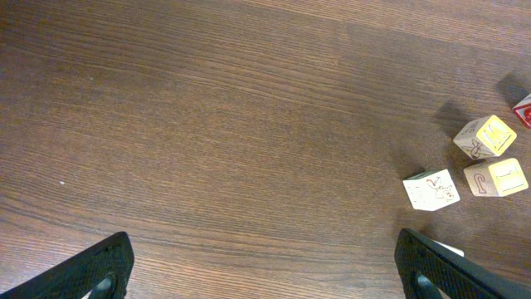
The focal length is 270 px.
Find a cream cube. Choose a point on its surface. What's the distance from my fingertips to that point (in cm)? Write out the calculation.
Where the fingertips would meet: at (263, 245), depth ≈ 9.5 cm
Cream cube: at (430, 187), depth ≈ 24.3 cm
Ahead = object depth − fingertip depth = 24.3 − 9.5 = 14.8 cm
Right of the fingertips ≈ 15.0 cm
Down from the fingertips ≈ 0.0 cm
Total distance = √(ahead² + right² + down²) = √(14.8² + 15.0² + 0.0²) = 21.1 cm
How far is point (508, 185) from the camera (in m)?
0.246
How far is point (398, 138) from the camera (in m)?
0.281
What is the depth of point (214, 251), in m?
0.255
